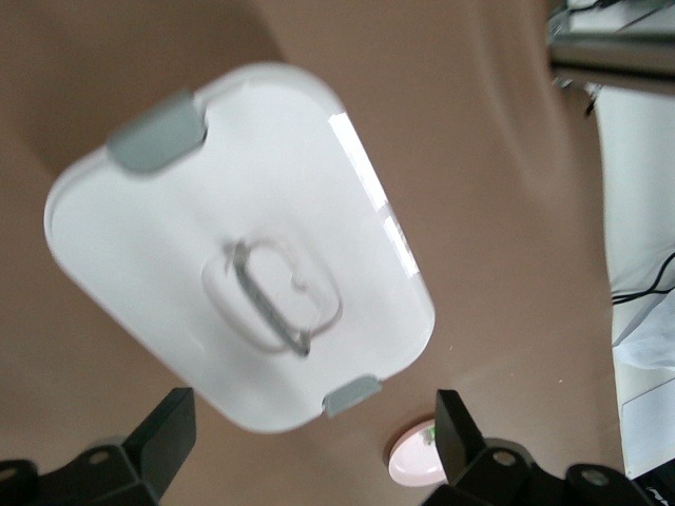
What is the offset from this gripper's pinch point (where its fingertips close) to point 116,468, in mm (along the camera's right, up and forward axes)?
(-45, 10, -65)

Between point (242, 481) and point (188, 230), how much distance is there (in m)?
0.57

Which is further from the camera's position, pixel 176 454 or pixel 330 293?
pixel 330 293

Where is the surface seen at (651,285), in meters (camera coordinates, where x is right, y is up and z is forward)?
(0.547, -0.049, 0.713)

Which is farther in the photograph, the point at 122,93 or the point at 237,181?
the point at 122,93

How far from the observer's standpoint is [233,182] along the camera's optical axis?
11.63 inches

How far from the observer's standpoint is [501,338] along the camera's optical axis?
68.3 centimetres

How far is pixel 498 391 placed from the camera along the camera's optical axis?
0.75m

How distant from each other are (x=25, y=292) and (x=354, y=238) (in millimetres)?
384

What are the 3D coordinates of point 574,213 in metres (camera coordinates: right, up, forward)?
(0.339, 0.064, 0.590)

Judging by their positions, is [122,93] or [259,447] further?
[259,447]

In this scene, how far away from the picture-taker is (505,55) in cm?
45.4

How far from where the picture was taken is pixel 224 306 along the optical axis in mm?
342

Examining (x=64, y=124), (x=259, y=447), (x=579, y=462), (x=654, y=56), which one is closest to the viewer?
(x=654, y=56)

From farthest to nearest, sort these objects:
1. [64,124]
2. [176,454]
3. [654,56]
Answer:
1. [64,124]
2. [654,56]
3. [176,454]

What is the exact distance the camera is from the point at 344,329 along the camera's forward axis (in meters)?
0.39

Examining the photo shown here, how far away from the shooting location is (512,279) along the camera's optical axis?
2.046ft

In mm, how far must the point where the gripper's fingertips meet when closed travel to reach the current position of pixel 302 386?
254

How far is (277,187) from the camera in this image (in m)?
0.31

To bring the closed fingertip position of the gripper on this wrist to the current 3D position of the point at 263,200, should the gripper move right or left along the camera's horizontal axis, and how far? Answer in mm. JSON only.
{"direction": "left", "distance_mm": 48}

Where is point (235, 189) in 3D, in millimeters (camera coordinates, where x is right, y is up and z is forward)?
(-77, 50, 299)

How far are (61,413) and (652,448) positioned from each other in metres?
1.29

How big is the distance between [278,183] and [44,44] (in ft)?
0.83

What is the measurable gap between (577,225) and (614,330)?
285 mm

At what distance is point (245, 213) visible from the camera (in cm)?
31.0

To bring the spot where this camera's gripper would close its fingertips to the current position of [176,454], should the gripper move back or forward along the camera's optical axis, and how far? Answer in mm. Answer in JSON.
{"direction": "back", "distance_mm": 30}

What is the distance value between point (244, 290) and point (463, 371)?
0.50 metres
